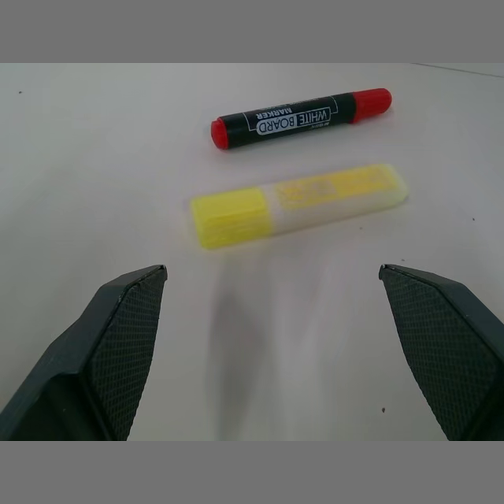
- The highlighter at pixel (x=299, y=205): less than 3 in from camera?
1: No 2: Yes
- 1
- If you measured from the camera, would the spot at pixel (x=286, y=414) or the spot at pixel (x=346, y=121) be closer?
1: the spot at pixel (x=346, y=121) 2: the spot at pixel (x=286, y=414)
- 2
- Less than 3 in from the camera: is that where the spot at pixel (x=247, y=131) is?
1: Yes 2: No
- 2
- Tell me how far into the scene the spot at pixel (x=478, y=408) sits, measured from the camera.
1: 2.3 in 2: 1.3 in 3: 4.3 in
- 1
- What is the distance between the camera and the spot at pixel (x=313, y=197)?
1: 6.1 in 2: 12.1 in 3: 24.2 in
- 1
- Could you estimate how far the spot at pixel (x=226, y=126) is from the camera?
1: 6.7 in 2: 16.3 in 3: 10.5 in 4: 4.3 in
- 1
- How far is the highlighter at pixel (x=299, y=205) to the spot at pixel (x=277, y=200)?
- 0.4 in
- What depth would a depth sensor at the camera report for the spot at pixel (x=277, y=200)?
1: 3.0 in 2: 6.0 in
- 2
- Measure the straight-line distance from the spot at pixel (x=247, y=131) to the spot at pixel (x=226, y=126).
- 0.5 in
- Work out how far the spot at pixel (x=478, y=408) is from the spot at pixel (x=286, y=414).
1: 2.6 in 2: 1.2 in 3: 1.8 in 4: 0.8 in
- 1
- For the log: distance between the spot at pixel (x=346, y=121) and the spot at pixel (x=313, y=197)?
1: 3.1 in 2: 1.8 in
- 1
